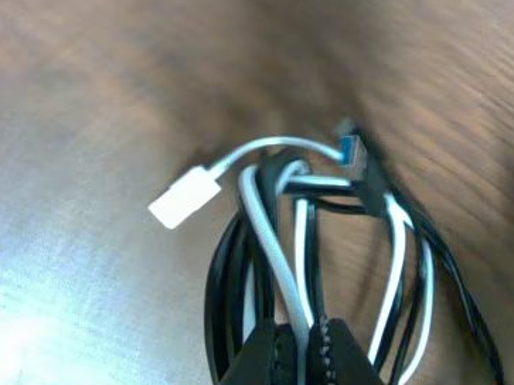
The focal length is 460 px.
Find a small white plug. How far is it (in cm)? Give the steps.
Location: (194, 188)
Endpoints: (157, 218), (211, 176)
Size in pixels = √((211 - 157)² + (218 - 176)²) = 68 px
Physical size ≈ 2.8 cm
Distance = focal length · physical size / size in pixels = 460 · 2.8 / 68 = 18.9 cm
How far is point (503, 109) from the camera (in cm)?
25.2
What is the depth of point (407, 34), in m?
0.232
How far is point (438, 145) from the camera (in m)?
0.238
